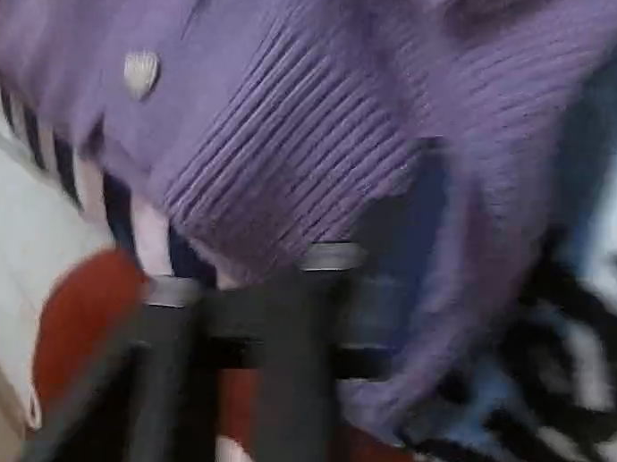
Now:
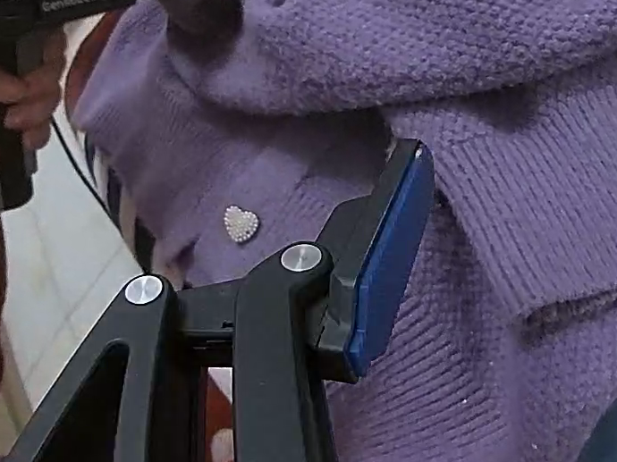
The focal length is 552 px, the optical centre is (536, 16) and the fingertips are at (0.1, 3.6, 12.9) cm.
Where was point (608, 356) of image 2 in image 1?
[556, 42]
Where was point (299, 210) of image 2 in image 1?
[199, 37]
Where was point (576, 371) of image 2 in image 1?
[521, 65]
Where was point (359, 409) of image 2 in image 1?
[287, 205]
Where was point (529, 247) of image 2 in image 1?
out of view
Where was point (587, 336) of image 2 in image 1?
[528, 26]
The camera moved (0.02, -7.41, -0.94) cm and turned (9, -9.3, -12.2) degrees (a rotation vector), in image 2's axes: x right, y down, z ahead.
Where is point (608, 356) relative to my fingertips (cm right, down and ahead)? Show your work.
In image 1: (556, 42)
Lens distortion: too large to triangulate
Depth ≈ 14.8 cm
Right of the camera ≈ 2.2 cm
Down from the camera ≈ 10.6 cm
Offset = (right, down, depth) − fingertips = (2.2, 10.6, 14.8) − (0.1, 3.6, 12.9) = (2.1, 7.0, 1.9) cm
Between the fingers? no
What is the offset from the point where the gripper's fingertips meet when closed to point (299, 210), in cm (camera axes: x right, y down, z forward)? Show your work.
In image 1: (199, 37)
Lens distortion: too large to triangulate
Depth ≈ 22.3 cm
Right of the camera ≈ -10.8 cm
Down from the camera ≈ 8.8 cm
Offset = (right, down, depth) − fingertips = (-10.8, 8.8, 22.3) − (0.1, 3.6, 12.9) = (-10.9, 5.2, 9.4) cm
Between the fingers? no
